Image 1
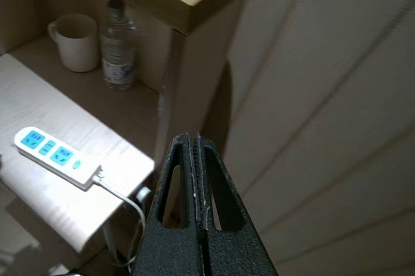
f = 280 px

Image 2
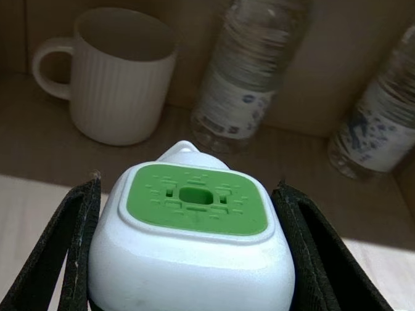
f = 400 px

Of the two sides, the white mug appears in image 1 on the left.
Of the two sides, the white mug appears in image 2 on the left.
